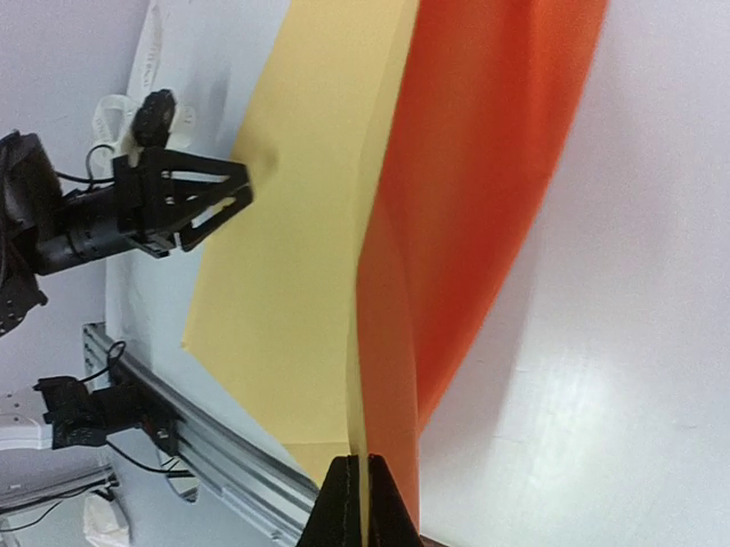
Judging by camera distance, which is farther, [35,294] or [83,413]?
[83,413]

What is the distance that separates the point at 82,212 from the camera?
0.841ft

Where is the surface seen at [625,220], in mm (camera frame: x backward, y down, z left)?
(-183, -30, -150)

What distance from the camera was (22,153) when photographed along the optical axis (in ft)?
0.658

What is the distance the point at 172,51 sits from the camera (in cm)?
42.8

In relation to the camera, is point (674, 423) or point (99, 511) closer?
point (674, 423)

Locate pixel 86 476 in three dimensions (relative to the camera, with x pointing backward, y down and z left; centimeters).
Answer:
(-55.2, 38.4, 51.1)

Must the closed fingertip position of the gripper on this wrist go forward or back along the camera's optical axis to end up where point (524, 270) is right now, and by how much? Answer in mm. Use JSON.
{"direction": "forward", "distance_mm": 124}

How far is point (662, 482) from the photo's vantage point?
0.167 meters

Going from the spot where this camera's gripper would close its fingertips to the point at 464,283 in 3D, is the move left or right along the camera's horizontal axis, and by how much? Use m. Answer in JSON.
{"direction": "right", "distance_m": 0.062}

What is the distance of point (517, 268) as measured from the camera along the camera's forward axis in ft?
0.723

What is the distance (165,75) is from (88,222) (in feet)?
0.948

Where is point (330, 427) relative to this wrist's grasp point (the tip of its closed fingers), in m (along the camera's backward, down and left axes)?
(-0.210, 0.074, 0.024)

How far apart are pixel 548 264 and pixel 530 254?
1.2 cm

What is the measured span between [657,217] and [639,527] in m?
0.197

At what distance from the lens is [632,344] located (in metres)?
0.183

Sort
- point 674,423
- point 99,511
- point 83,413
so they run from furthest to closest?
point 99,511, point 83,413, point 674,423

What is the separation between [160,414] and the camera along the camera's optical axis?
0.431 meters

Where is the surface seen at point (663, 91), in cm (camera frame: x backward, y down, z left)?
(-16.0, -10.5, -17.6)

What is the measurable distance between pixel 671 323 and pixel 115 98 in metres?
0.715

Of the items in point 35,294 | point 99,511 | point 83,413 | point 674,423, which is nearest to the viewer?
point 674,423

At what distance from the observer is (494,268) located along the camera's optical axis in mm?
225

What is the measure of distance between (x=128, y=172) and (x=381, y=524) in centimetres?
27.9

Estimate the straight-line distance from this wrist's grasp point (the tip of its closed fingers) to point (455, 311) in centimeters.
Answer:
15.3

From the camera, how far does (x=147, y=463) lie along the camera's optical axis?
49.1cm

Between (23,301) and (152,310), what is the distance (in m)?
0.220

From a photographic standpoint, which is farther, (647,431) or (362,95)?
(362,95)
